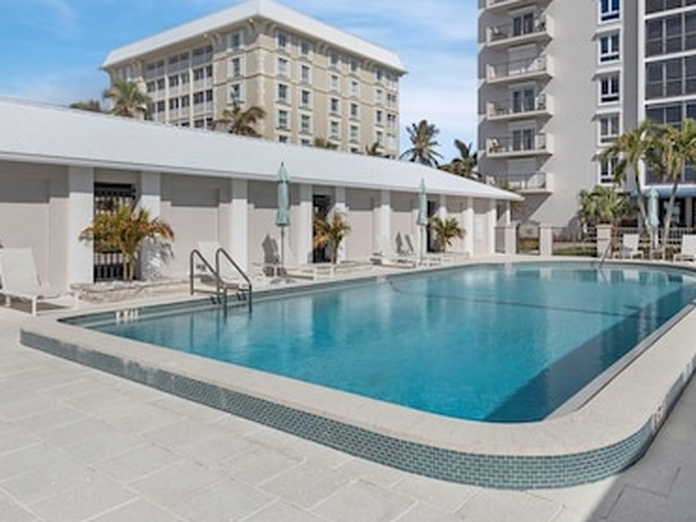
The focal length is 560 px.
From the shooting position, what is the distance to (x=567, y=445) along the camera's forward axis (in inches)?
153

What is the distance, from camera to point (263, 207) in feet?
57.1

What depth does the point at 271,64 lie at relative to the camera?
153 feet

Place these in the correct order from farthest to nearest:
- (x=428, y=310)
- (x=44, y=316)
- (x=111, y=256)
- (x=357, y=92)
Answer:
(x=357, y=92), (x=111, y=256), (x=428, y=310), (x=44, y=316)

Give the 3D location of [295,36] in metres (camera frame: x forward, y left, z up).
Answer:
(48.71, 4.64, 20.09)

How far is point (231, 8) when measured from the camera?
4726cm

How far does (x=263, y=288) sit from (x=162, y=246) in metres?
3.10

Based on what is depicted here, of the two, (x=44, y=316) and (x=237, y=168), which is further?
(x=237, y=168)

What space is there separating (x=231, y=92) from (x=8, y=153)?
3846cm

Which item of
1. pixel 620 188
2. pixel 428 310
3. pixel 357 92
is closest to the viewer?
pixel 428 310

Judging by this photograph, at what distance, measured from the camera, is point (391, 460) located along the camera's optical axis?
4269 mm

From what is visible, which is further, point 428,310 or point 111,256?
point 111,256

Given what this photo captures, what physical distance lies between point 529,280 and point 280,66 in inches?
1444

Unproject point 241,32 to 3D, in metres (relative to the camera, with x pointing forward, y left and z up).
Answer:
(47.01, 9.10, 19.61)

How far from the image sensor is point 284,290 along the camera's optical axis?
537 inches

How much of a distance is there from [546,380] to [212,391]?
13.8 feet

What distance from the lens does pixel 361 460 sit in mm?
4398

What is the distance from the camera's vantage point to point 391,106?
5987 cm

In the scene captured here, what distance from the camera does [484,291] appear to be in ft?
49.6

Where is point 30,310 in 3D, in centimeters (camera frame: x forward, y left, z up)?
(1155, 617, -92)

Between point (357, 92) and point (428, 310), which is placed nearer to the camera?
point (428, 310)

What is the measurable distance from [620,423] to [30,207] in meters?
12.6

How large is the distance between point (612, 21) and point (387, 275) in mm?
27091
